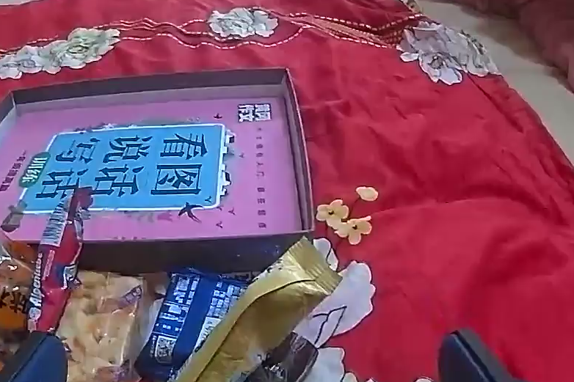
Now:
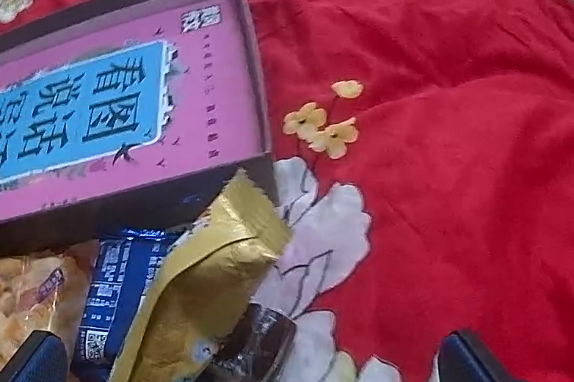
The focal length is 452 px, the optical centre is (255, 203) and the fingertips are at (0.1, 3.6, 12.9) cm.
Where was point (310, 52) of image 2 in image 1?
[342, 159]
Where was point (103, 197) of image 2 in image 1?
[170, 241]
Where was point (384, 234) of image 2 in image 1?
[384, 301]
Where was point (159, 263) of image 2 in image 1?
[224, 294]
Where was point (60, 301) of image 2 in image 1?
[137, 311]
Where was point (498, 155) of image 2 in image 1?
[473, 258]
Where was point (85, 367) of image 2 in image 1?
[148, 365]
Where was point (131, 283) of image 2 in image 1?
[197, 306]
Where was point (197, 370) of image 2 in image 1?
[251, 369]
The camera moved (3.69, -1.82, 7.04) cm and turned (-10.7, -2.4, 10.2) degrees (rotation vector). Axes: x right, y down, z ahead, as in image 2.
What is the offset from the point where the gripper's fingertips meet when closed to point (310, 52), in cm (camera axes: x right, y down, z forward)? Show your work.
Same point in image 1: (342, 159)
Lens distortion: small
Corrected for the turn = (342, 159) rotated by (10.7, 2.4, -10.2) degrees = (348, 53)
Disparity in x = 348 - 310 = 38 px
Pixels from centre = 348 - 255 = 93 px
Depth = (focal length × move right - pixels from centre × move ahead) / disparity = (452 × 3.69 - 93 × 7.04) / 38 = (1667.88 - 654.72) / 38 = 1013.16 / 38 = 26.7 cm
Right of the camera ≈ 3.4 cm
Down from the camera ≈ -9.4 cm
Offset = (right, down, depth) - fingertips = (3.4, -9.4, 26.7) - (0.1, 3.6, 12.9) = (3.3, -13.0, 13.8) cm
If I closed now, would that point be between the fingertips? no
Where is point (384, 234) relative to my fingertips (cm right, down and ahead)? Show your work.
Same point in image 1: (384, 301)
Lens distortion: too large to triangulate
Depth by eye ≈ 18.2 cm
Right of the camera = (x - centre x) × depth / focal length = (384 - 255) × 18.2 / 452 = 5.2 cm
Down from the camera = (y - centre y) × depth / focal length = (234 - 203) × 18.2 / 452 = 1.2 cm
Offset = (right, down, depth) - fingertips = (5.2, 1.2, 18.2) - (0.1, 3.6, 12.9) = (5.1, -2.4, 5.3) cm
If I closed now, would that point be between the fingertips? no
